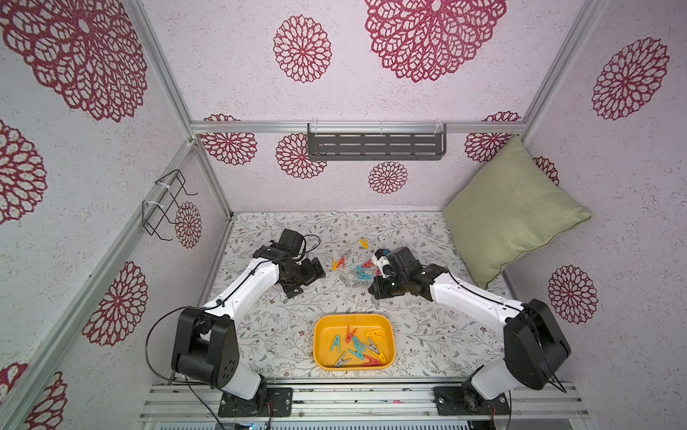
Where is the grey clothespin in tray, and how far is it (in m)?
(339, 362), 0.815 m
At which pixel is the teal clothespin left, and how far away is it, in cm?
(337, 341), 85.3 cm
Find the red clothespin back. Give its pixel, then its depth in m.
(351, 334), 0.873 m
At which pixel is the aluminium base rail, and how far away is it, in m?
(379, 403), 0.767 m
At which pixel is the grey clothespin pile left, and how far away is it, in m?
(348, 281), 1.002 m
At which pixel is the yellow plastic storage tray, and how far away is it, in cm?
(341, 342), 86.5 cm
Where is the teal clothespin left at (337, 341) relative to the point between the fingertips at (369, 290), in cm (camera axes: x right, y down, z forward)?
-10.6, 16.1, -1.5
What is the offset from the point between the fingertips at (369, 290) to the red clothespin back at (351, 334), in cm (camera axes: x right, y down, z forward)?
-6.0, 14.5, 0.6
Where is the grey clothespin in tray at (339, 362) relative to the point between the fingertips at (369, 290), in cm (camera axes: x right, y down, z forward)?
-9.7, 21.2, -5.3
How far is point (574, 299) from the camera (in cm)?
78.5
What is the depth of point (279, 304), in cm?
95.3
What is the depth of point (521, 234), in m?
0.85
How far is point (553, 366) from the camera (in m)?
0.45
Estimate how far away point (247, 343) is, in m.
0.87
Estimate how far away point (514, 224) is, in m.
0.86
